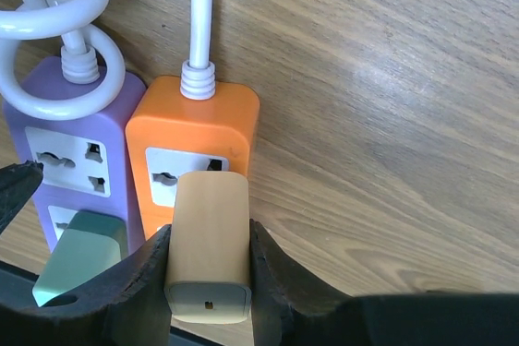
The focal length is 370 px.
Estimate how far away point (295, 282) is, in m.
0.085
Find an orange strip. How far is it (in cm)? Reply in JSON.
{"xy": [223, 115], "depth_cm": 13.9}
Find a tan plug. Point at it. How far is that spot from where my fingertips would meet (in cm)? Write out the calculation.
Where the fingertips would meet: at (212, 229), depth ≈ 14.9 cm
Tan plug: at (210, 221), depth ≈ 12.3 cm
Forward = object depth - fingertip depth = 12.3 - 14.9 = -2.6 cm
Right of the fingertips ≈ 0.0 cm
Down from the fingertips ≈ -0.6 cm
Straight-line distance = √(forward² + right² + down²) = √((-2.6)² + 0.0² + (-0.6)²) = 2.7 cm
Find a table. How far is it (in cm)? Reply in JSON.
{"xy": [390, 143], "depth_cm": 16.2}
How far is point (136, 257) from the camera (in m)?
0.104
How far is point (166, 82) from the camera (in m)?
0.152
